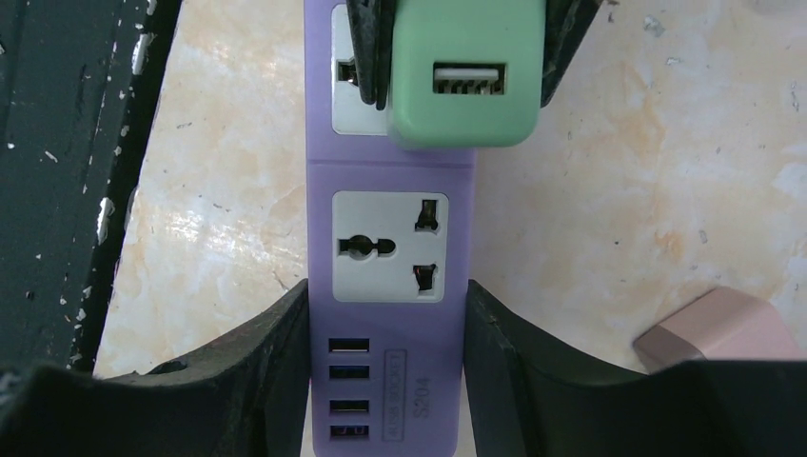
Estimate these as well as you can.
Is the green plug located at (x=463, y=76) on the left or right of the gripper as seen in the photo?
Right

Is the gap between the fingertips and the purple power strip located at (x=388, y=382) smaller than 2 centimetres? Answer yes or no.
No

i need the depth for the green plug located at (x=463, y=76)
Answer in centimetres. Roughly is fine. Write numbers in words.
Seven centimetres

